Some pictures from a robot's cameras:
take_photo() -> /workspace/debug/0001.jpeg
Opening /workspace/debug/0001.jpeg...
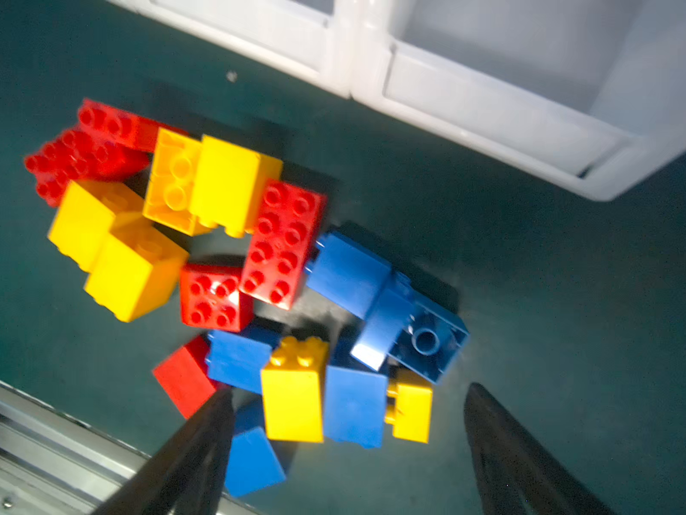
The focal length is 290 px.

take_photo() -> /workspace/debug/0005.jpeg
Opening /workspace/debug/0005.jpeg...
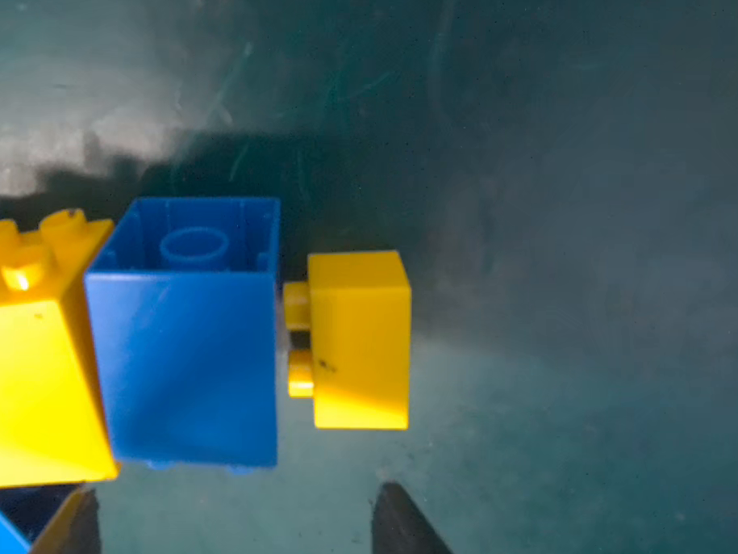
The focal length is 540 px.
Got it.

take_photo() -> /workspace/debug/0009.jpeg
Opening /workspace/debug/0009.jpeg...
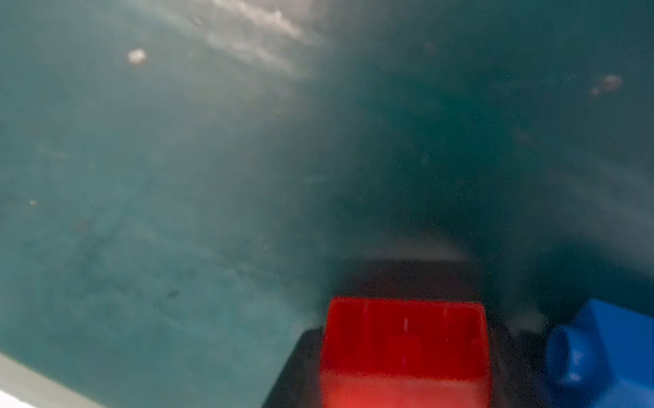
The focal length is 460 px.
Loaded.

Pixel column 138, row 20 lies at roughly 74 millimeters from the camera.
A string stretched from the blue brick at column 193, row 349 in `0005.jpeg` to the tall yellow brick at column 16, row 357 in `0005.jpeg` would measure 34 millimeters.
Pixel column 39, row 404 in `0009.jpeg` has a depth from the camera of 149 millimeters.
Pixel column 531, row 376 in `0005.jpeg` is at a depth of 143 millimeters.
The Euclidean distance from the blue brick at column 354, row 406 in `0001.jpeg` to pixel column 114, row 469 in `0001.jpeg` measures 211 millimeters.
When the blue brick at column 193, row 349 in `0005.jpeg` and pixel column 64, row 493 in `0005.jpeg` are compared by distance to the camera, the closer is the blue brick at column 193, row 349 in `0005.jpeg`.
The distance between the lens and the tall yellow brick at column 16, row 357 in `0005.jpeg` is 88 millimeters.
